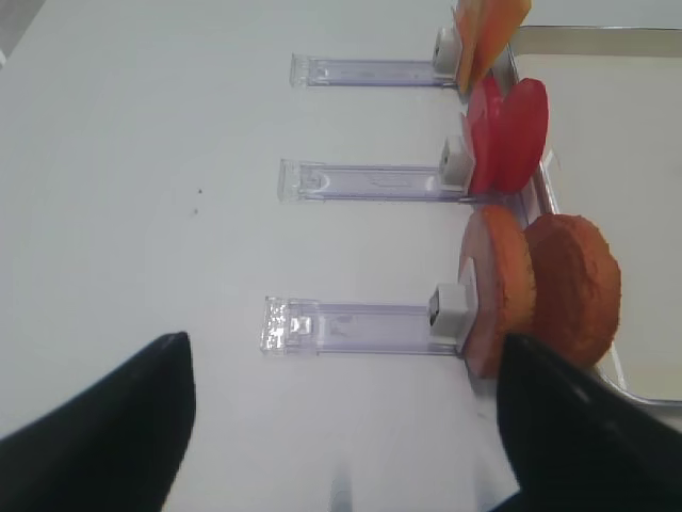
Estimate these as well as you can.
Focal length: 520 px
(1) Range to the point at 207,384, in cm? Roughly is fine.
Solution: roughly 32 centimeters
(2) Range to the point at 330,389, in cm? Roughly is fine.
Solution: roughly 32 centimeters
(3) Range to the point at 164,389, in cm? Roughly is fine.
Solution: roughly 11 centimeters
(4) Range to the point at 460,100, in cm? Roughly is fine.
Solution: roughly 47 centimeters
